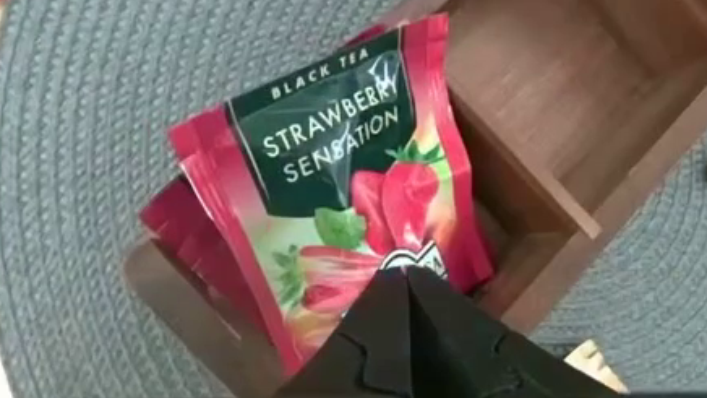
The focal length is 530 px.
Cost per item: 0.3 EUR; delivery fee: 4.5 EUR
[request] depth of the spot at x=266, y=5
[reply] 6.7 inches
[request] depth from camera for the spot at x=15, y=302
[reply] 5.9 inches
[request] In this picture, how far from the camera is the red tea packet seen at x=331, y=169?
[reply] 4.2 inches
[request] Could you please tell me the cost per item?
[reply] The cost per item is 0.3 EUR.
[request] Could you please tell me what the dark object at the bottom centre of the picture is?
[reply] The gripper
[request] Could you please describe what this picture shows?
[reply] A dark gripper is reaching towards a strawberry black tea packet that sits with other packets in a brown wooden box with compartments, on a woven grey-blue mat.
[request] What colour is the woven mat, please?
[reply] Greyish blue
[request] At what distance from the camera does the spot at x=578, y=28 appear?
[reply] 6.9 inches
